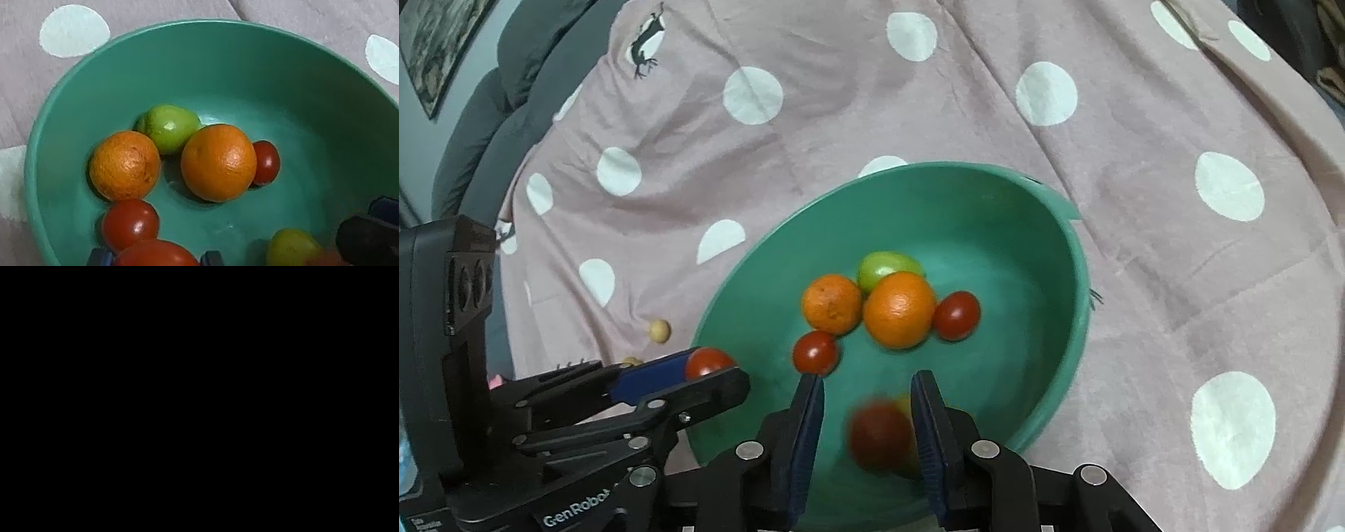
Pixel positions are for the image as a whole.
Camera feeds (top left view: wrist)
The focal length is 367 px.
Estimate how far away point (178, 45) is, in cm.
22.0
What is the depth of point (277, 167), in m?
0.23
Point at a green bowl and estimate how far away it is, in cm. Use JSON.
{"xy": [280, 60], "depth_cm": 22.7}
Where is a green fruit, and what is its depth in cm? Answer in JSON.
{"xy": [169, 126], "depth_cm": 22.5}
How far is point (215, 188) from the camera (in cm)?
20.4
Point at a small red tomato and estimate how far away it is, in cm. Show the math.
Pixel: (265, 162)
Opposite edges: (266, 184), (267, 140)
Span in pixels = √((267 − 266)² + (184 − 140)²) = 44 px
Physical span ≈ 2.8 cm
Distance from the camera = focal length × physical span / span in pixels = 367 × 2.8 / 44 = 23.4 cm
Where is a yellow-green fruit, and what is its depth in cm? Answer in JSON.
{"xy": [287, 257], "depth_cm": 17.8}
